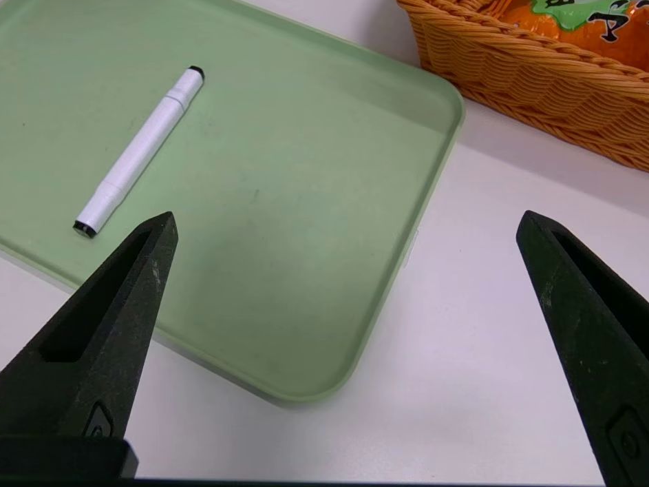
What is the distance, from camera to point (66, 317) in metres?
0.076

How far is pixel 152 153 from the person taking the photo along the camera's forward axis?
1.013 feet

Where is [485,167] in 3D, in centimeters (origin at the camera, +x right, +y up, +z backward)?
(11.8, 5.6, -33.4)

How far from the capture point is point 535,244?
0.113 meters

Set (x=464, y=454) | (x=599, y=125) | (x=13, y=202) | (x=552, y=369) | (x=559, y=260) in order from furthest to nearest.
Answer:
(x=599, y=125) > (x=13, y=202) > (x=552, y=369) > (x=464, y=454) > (x=559, y=260)

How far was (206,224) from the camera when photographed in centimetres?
29.6

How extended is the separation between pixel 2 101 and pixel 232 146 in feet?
0.597

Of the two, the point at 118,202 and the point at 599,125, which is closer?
the point at 118,202

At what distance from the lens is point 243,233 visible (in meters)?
0.295

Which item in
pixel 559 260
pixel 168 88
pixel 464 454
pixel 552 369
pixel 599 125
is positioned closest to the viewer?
pixel 559 260

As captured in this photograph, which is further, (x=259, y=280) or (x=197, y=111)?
(x=197, y=111)

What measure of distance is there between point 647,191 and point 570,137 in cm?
6.7

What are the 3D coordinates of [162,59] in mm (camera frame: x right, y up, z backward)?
(-132, 149, -355)

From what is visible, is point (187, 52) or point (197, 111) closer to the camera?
point (197, 111)

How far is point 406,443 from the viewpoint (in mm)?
248

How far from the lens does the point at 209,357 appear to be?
10.00 inches

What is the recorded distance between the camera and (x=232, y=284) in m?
0.279

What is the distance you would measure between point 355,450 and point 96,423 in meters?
0.204

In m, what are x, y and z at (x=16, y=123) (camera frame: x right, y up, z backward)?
(-0.229, 0.089, -0.320)

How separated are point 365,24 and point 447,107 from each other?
0.111m

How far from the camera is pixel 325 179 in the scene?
0.318 metres

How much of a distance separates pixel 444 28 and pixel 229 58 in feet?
0.570

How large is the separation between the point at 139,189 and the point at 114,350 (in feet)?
0.828
